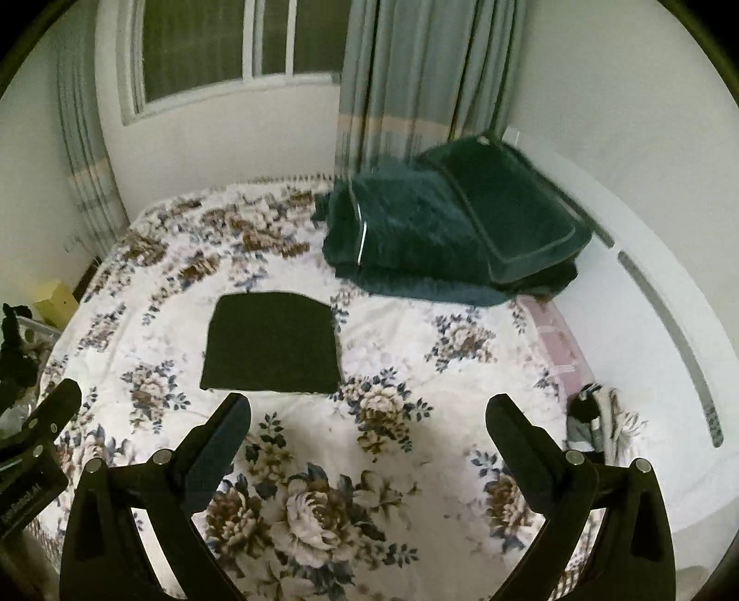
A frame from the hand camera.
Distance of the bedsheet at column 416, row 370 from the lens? About 628 mm
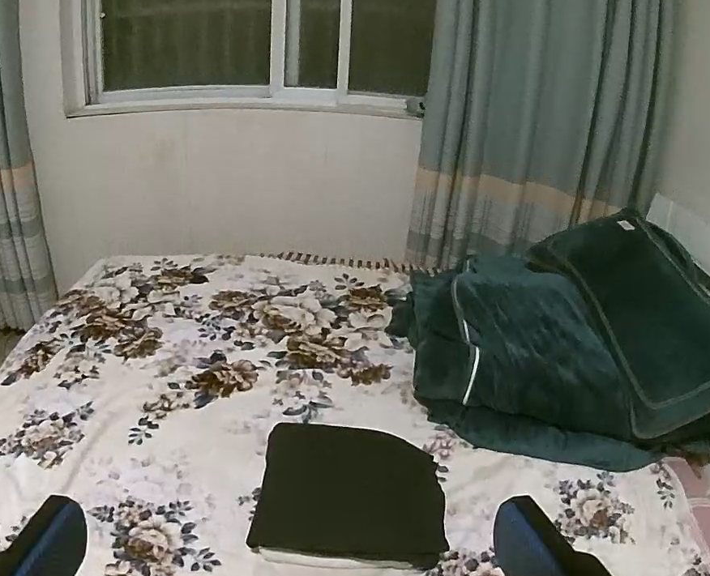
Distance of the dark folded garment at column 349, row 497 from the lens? About 748 mm
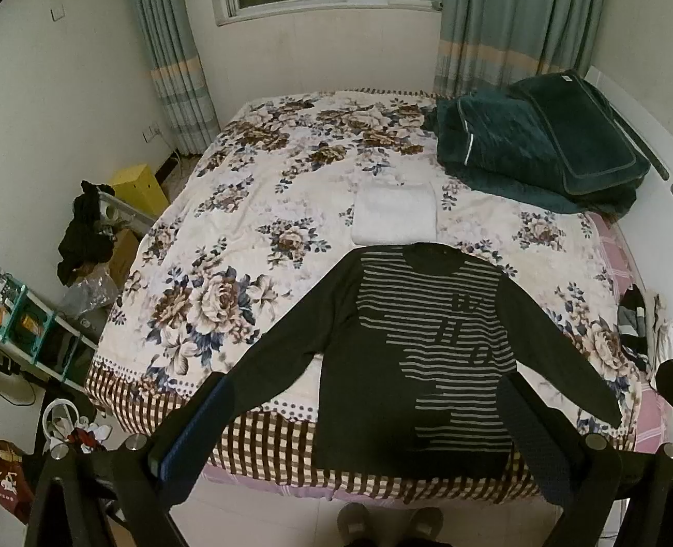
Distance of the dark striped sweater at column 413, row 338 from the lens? About 651 mm
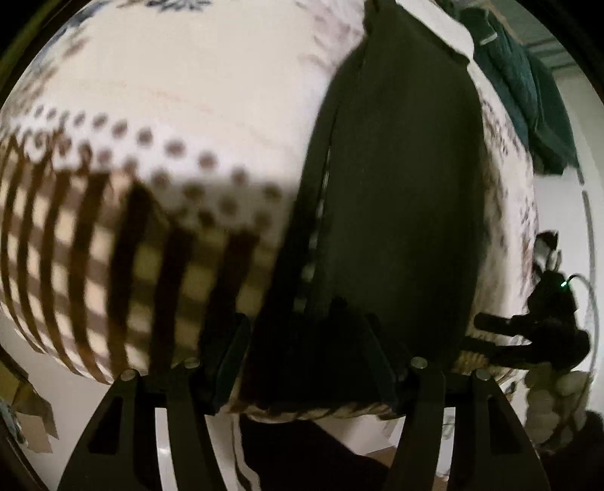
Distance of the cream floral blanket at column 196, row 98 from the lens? About 116 mm
